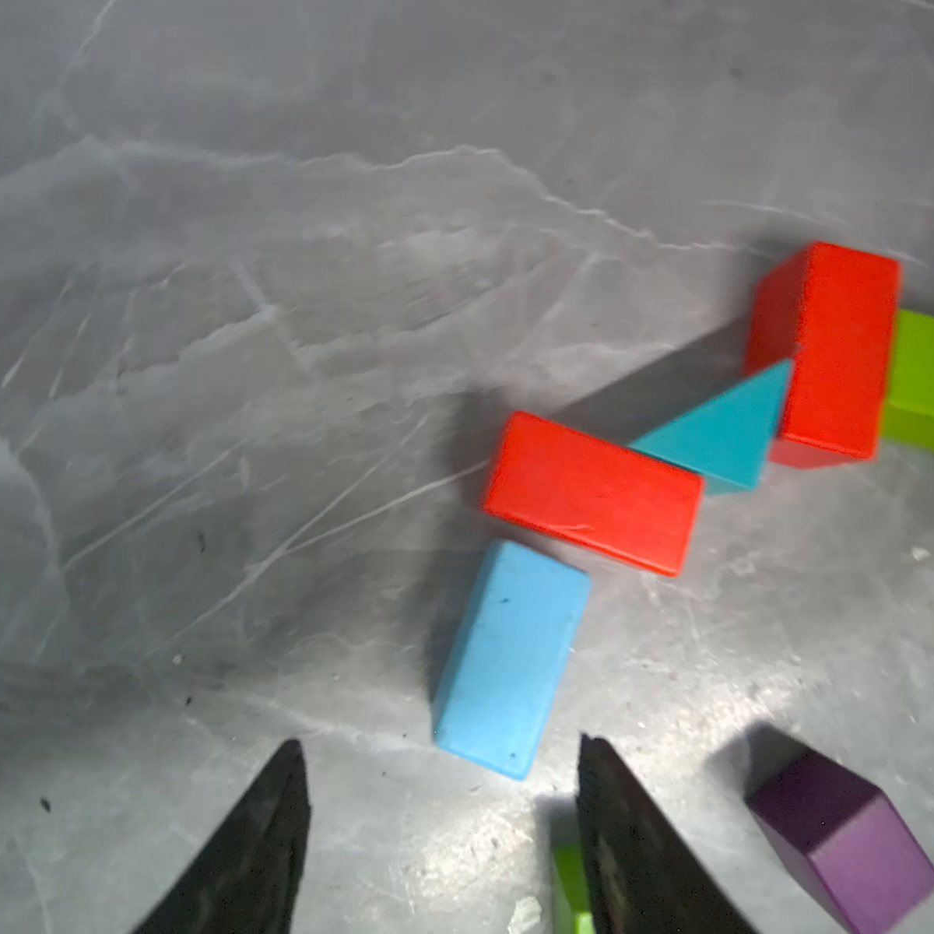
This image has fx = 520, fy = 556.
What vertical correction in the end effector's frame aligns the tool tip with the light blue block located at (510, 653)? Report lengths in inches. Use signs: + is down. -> 0.9
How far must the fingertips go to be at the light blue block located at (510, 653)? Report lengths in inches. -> 2.2
